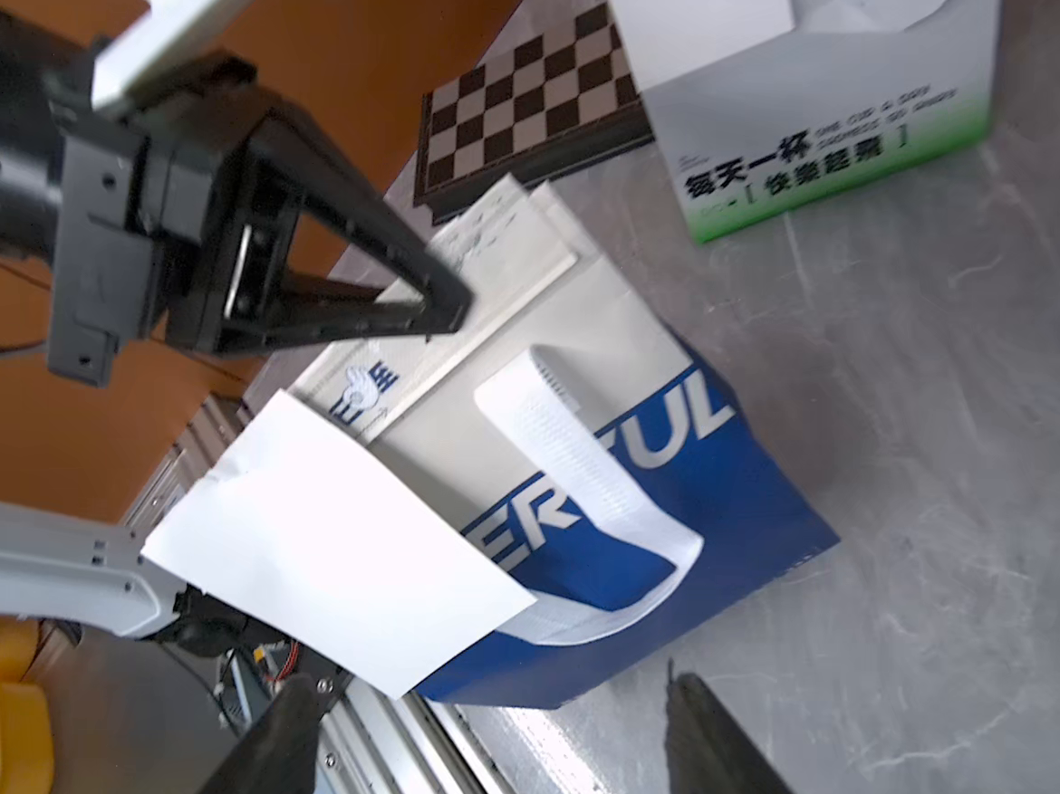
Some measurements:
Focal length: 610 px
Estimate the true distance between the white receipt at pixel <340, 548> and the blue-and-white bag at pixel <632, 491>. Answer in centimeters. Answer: about 11.9 cm
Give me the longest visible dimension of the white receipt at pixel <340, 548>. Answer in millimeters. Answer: about 128 mm
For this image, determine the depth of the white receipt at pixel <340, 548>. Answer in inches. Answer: about 9.7 in
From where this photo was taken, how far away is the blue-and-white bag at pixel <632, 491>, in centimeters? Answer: about 23.8 cm
